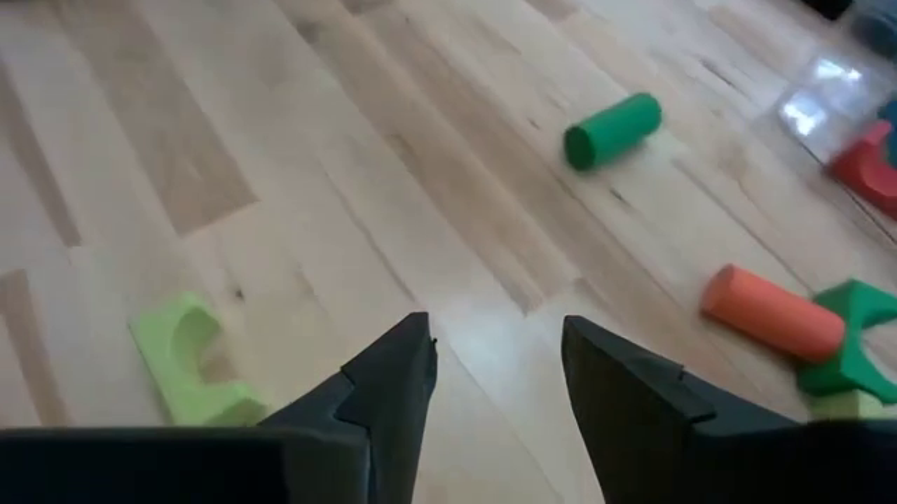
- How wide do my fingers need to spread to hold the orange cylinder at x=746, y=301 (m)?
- Close to 0.030m.
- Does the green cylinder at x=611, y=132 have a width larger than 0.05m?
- no
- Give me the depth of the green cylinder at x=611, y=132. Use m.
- That's 0.280m.
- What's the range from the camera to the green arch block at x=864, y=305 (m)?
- Roughly 0.237m.
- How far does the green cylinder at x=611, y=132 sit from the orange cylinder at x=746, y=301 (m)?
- About 0.123m, straight-line.
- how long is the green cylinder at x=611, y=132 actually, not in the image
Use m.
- My estimate is 0.068m.
